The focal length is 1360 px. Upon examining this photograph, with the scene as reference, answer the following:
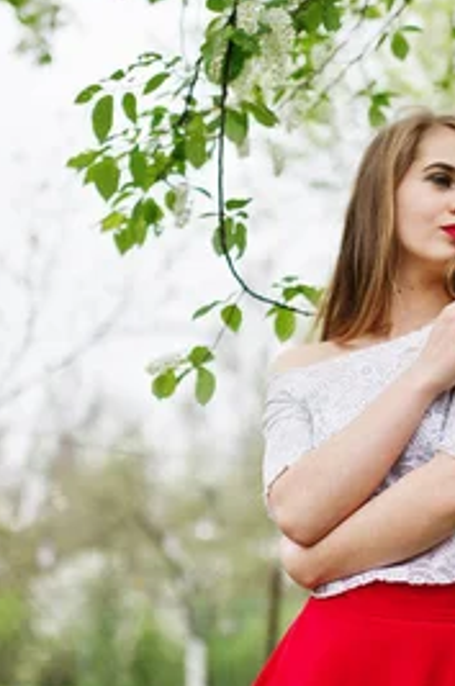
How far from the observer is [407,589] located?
2144mm

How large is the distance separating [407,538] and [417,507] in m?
0.05

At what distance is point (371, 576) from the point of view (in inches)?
84.9

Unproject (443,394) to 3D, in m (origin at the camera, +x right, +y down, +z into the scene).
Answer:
(0.36, 0.09, 2.24)

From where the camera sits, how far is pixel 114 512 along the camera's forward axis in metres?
22.9

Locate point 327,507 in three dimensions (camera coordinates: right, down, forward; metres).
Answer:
(0.16, 0.26, 2.17)

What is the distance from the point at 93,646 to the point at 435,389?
8513 millimetres

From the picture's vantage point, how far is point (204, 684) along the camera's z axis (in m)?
17.3

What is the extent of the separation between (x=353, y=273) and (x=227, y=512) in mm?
25023

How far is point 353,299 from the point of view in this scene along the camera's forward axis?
2.59m

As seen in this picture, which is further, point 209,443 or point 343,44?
point 209,443

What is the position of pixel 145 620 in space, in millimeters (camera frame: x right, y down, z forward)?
(-694, 2348, 11469)

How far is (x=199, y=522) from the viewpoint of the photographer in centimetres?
2756

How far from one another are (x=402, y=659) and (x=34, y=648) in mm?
7659

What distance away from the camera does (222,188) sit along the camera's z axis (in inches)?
115

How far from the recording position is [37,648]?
9.43 m

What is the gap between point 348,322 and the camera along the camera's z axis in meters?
2.58

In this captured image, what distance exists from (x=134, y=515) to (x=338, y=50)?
67.6 ft

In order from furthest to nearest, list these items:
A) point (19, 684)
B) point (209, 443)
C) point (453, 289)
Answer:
point (209, 443) → point (19, 684) → point (453, 289)

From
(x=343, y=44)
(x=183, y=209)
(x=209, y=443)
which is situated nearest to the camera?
(x=183, y=209)

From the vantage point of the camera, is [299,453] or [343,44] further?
[343,44]

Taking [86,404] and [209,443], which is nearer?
[86,404]

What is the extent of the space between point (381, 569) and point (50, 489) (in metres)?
9.37
